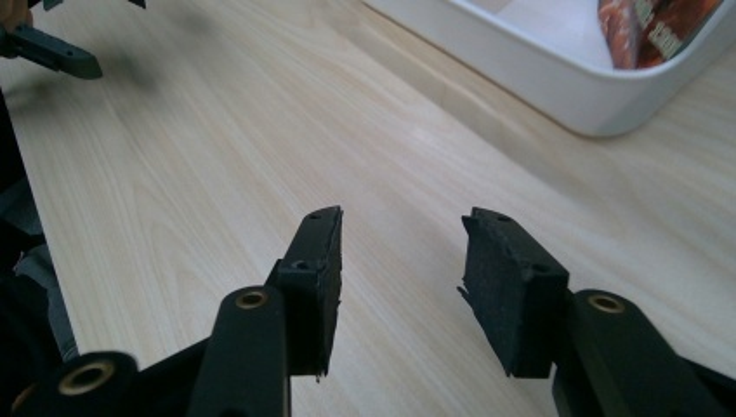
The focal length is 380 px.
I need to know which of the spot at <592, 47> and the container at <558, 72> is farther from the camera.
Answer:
the spot at <592, 47>
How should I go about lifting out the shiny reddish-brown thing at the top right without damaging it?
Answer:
Grip it gently by an edge and lift it straight up, so the wrapping doesn't get crushed or torn.
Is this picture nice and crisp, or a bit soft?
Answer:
It's a bit soft and grainy, with fairly dim, muted lighting.
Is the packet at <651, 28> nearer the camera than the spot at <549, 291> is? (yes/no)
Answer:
no
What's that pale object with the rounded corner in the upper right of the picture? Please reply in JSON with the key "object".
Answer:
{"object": "white tray"}
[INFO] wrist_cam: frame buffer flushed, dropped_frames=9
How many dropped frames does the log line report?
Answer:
9 frames
